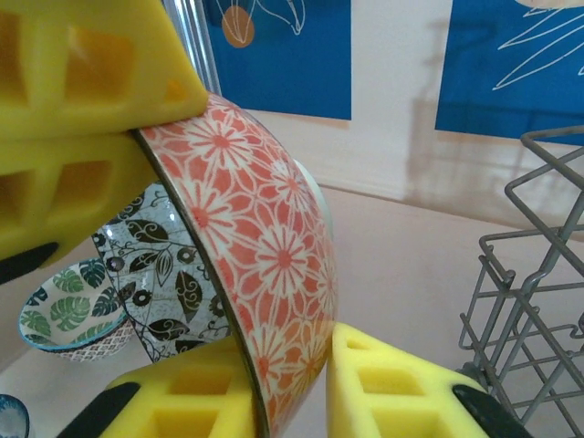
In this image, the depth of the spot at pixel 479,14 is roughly 39.9 centimetres.
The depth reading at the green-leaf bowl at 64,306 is 40.8 centimetres.
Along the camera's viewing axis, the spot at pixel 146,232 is 15.1 centimetres out.
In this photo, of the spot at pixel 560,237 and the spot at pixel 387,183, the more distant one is the spot at pixel 387,183.
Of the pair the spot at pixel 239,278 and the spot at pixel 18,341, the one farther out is the spot at pixel 18,341.
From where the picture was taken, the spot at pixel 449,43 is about 43.0 centimetres away.
